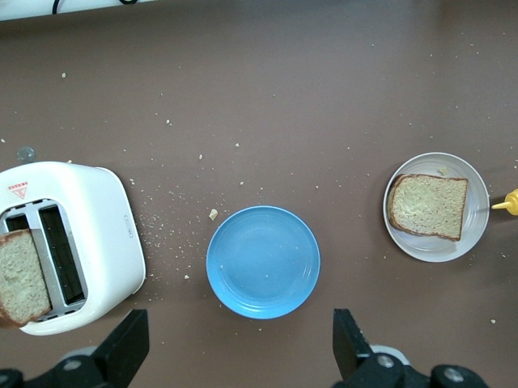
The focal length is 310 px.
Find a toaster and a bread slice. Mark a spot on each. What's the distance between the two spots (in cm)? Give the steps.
Toaster: at (74, 209), depth ≈ 39.5 cm
Bread slice: at (426, 204), depth ≈ 55.7 cm
Gap across the image ≈ 53.2 cm
Depth gap = 55.7 - 39.5 = 16.2 cm
Total distance = √(gap across the image² + depth gap²) = √(53.2² + 16.2²) = 55.6 cm
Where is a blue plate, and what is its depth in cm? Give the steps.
Location: (263, 255)
Opposite edges: (206, 262), (319, 262)
Span in the image = 319 - 206 = 113 px
Actual span ≈ 19.7 cm
Distance = focal length · actual span / span in the image = 310 · 19.7 / 113 = 54.0 cm
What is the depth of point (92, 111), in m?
0.554
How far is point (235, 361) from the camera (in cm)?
56.5
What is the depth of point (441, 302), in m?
0.582
